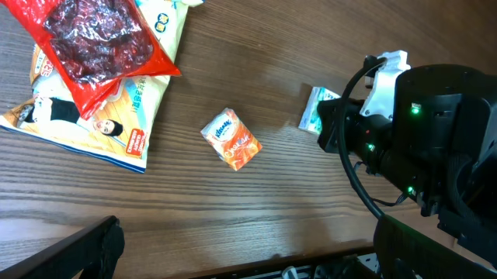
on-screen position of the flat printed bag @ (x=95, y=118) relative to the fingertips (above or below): above
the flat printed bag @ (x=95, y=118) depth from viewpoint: 9.6 inches
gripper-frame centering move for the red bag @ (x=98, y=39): left by 5.3 inches, up by 2.2 inches
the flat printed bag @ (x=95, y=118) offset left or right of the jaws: left by 5.8 inches
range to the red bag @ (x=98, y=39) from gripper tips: 8.8 inches
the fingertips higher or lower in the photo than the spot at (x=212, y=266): higher
